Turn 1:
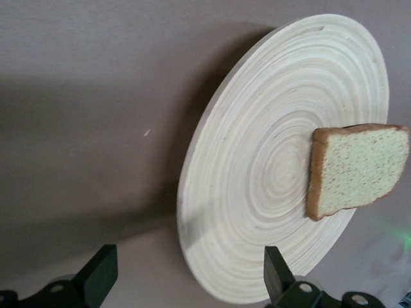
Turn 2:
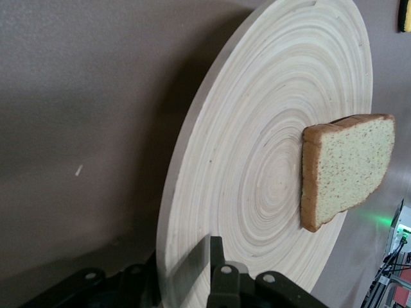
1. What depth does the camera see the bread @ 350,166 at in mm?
266 millimeters.
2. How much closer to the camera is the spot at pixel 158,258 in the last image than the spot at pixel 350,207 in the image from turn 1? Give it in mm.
207 millimeters.
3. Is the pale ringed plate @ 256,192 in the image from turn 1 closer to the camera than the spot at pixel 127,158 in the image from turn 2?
No.
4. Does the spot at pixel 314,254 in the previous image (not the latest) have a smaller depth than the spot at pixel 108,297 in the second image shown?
No.
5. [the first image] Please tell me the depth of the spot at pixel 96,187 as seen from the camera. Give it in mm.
175 millimeters.
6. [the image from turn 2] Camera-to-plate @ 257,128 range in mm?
173 millimeters.
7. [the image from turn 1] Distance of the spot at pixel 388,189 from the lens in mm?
333 millimeters.
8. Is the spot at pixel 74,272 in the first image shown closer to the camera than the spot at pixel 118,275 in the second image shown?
No.
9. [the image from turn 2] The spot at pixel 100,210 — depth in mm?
128 millimeters.
